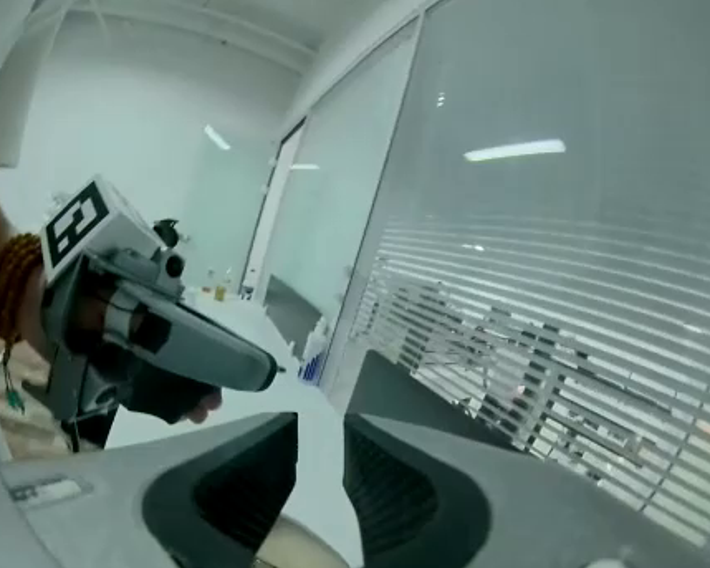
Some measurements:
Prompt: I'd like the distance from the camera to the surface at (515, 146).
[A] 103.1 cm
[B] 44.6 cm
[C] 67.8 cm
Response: B

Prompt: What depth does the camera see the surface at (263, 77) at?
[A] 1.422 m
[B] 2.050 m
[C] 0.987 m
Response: B

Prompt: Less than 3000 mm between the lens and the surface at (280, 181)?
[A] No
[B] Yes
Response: B

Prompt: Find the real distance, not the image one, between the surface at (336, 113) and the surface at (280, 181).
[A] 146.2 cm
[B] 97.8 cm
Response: B

